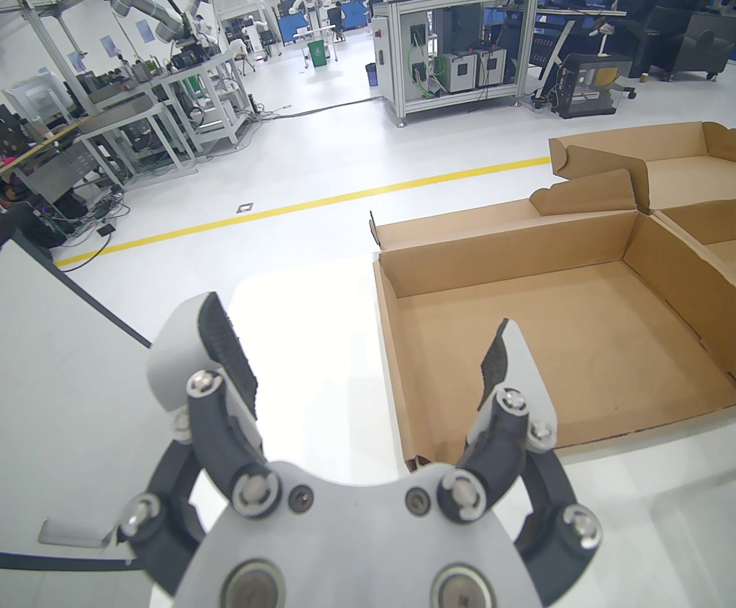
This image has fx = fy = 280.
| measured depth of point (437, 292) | 1.2 feet. |
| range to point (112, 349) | 1.5 feet. |
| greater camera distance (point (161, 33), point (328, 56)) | Point (328, 56). |
